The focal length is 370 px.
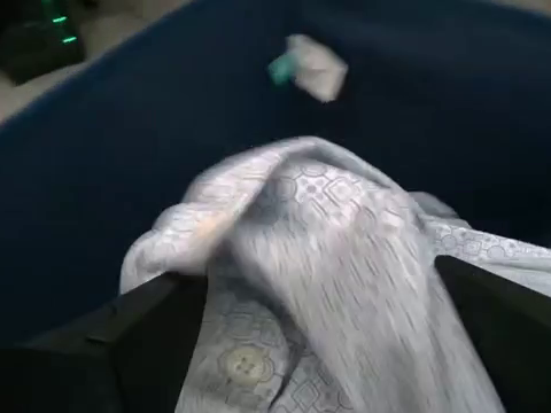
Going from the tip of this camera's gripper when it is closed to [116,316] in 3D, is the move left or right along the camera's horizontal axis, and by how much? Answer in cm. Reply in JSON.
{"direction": "left", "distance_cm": 4.4}

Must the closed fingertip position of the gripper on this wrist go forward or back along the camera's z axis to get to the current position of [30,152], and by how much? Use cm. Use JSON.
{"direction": "forward", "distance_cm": 4.8}

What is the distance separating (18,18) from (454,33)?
103.46 inches

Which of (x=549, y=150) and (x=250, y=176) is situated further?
(x=549, y=150)

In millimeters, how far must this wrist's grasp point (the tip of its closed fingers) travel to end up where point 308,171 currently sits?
34

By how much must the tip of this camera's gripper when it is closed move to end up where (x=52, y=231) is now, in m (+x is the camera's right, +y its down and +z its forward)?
(-0.115, -0.009, 0.062)

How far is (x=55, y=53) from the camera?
222.9cm

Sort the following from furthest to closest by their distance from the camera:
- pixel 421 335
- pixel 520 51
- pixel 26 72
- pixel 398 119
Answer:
pixel 26 72
pixel 398 119
pixel 520 51
pixel 421 335

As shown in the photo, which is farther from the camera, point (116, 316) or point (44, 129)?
point (44, 129)

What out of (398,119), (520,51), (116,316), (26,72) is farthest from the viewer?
(26,72)

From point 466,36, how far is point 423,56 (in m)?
0.027

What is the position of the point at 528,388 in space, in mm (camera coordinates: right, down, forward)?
(49, 35, 69)

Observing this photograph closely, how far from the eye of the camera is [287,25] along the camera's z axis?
252 mm

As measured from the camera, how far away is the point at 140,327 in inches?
2.69

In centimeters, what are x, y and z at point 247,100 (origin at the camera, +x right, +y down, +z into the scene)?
(-1.9, -7.3, 25.7)

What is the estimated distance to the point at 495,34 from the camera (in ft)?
0.692

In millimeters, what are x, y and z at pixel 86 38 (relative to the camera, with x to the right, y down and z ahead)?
(-1209, -1079, 2430)

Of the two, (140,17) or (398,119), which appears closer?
(398,119)

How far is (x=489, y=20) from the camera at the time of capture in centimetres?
20.8

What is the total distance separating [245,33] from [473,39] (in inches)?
5.44

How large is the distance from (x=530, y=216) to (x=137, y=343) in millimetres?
294

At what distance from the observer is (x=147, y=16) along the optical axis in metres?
2.592

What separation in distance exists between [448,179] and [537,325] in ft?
0.772

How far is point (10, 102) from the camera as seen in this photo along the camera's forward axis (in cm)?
210.6

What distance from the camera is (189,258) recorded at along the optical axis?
95mm

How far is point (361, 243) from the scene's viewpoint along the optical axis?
10.8 centimetres

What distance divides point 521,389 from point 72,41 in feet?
8.866
